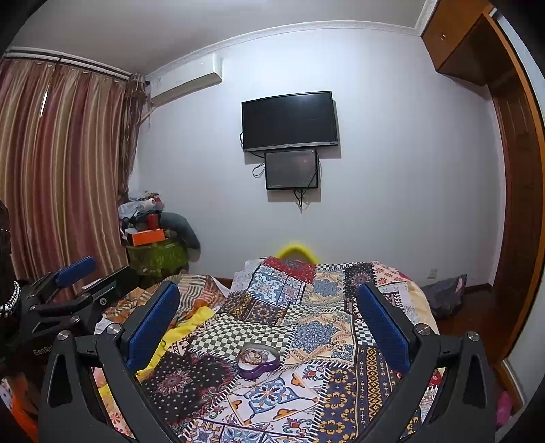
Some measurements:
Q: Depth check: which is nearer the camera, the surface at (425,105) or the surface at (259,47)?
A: The surface at (425,105)
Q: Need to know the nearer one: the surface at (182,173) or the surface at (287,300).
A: The surface at (287,300)
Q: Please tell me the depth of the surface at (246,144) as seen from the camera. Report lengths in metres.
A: 1.57 m
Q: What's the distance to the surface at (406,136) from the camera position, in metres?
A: 1.25 m
